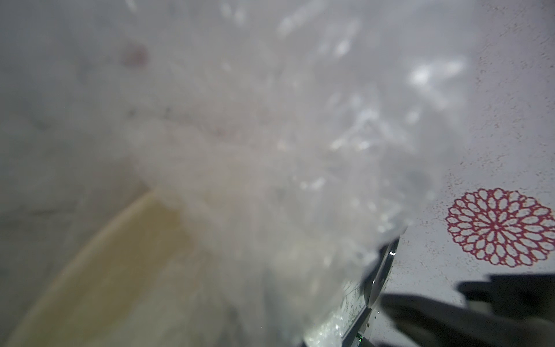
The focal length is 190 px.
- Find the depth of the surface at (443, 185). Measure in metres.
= 0.520
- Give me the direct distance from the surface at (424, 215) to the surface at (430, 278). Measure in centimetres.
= 16.8
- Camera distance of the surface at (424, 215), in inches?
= 21.6
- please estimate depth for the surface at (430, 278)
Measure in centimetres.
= 54.6
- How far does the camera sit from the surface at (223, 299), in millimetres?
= 83
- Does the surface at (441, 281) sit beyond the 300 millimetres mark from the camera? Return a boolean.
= True
